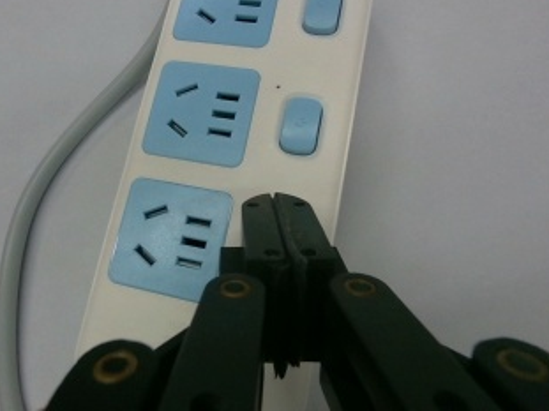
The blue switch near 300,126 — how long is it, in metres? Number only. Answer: 0.019
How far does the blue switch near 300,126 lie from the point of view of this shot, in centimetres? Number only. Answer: 11.8
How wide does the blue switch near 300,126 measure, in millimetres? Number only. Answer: 11
